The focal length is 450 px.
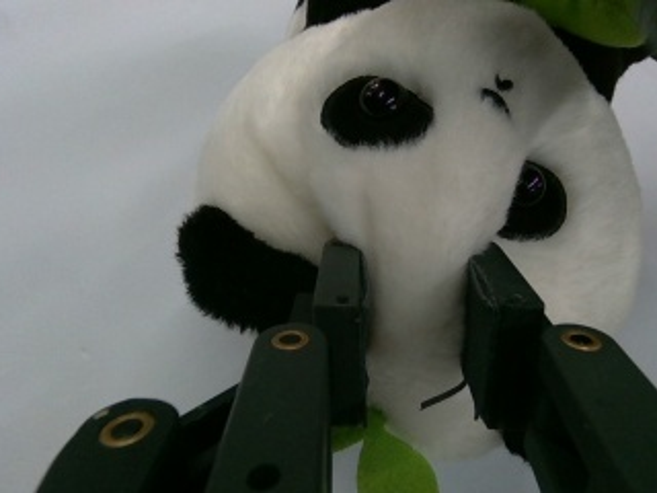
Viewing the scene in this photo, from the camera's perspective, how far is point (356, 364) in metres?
0.078

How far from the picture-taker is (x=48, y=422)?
0.148m

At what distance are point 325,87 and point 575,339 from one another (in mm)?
70

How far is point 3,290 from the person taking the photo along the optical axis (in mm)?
168

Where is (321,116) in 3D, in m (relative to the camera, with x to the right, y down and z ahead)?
(-0.001, -0.028, 0.097)

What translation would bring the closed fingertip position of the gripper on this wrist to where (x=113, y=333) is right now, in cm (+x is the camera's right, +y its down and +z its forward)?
(-9.7, 2.4, 5.5)

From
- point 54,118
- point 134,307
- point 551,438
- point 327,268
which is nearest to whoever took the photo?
point 551,438

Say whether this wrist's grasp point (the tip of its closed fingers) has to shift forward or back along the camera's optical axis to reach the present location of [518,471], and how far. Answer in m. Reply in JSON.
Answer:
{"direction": "forward", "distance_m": 0.053}

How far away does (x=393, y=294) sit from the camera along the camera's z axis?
0.320ft

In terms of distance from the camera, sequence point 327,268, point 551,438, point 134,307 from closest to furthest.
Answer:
point 551,438 < point 327,268 < point 134,307

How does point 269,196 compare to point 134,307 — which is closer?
point 269,196

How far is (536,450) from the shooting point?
0.232ft

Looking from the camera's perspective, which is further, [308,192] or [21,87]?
[21,87]

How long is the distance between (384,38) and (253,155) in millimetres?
39

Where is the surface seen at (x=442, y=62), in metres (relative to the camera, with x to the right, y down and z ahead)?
(0.024, -0.039, 0.092)

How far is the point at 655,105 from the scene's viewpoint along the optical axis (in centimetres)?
36.6

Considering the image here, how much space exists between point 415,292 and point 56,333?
13.4cm

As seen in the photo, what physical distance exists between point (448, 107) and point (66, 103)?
0.204 m

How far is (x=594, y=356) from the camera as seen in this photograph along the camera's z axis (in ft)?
0.210

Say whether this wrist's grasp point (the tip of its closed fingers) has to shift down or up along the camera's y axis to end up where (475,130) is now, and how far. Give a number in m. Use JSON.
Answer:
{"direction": "up", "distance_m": 0.032}

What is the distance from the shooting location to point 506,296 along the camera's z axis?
0.076 metres

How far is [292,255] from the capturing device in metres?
0.115

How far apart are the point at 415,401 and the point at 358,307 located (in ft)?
0.162

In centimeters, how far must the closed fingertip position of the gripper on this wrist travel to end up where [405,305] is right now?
1.6

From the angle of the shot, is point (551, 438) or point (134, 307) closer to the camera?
point (551, 438)

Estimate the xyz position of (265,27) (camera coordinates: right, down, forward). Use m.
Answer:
(-0.041, -0.145, 0.300)

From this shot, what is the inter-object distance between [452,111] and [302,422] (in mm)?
68
